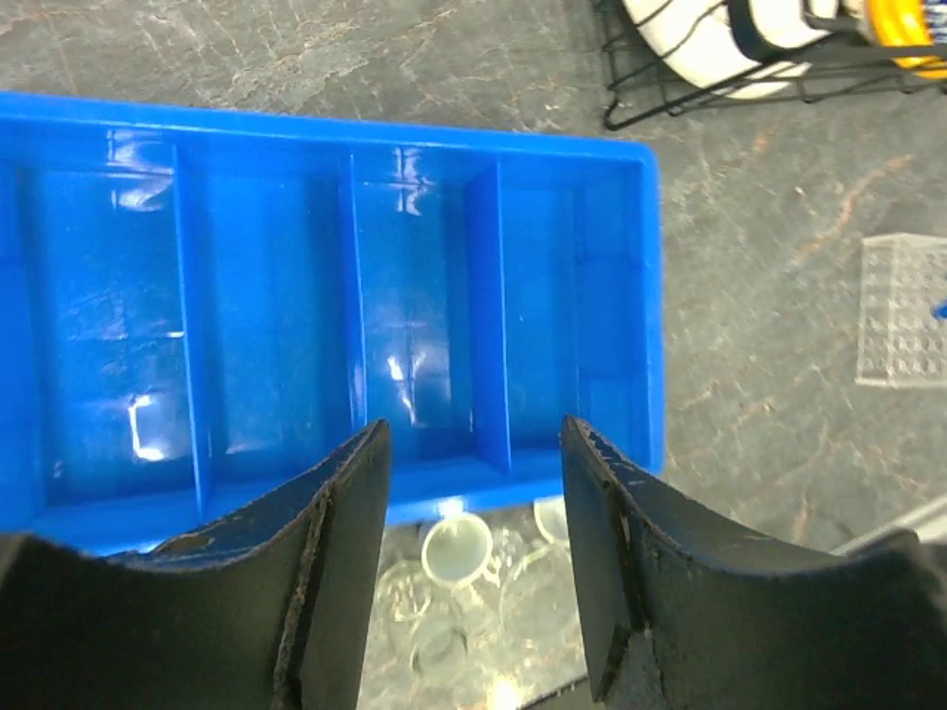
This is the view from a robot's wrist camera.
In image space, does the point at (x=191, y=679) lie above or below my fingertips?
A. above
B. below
B.
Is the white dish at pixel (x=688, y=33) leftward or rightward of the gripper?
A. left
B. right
B.
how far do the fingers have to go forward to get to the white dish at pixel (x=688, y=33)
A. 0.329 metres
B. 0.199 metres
A.
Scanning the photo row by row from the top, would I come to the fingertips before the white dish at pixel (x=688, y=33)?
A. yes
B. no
B.
